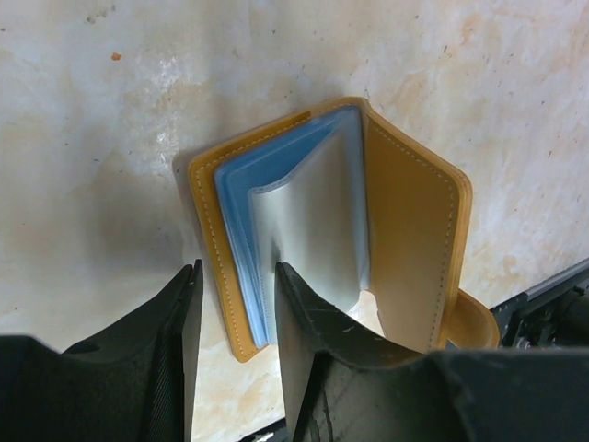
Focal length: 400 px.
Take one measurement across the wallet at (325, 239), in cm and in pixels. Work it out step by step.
Actual span ≈ 9.0 cm
Endpoints: (210, 261), (468, 212)
Span in pixels = √((468 - 210)² + (261 - 212)²) = 263 px
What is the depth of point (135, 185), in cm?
13.2
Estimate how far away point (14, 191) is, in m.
0.113
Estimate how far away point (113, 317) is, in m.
0.145
